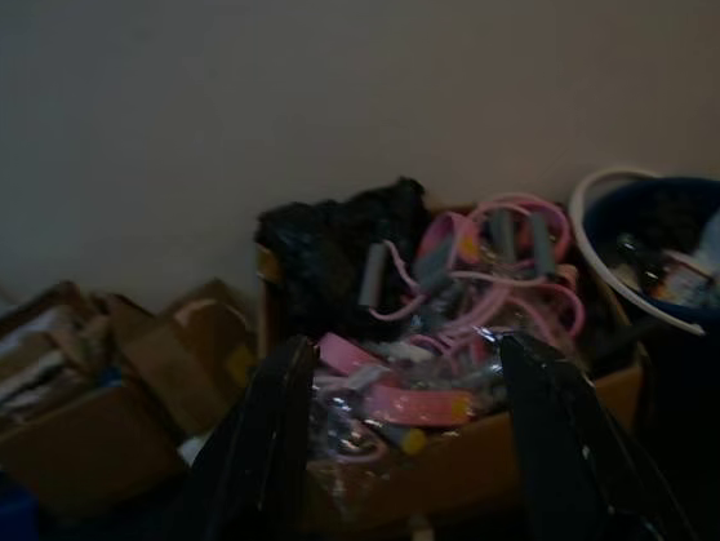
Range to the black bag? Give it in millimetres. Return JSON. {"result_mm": 812}
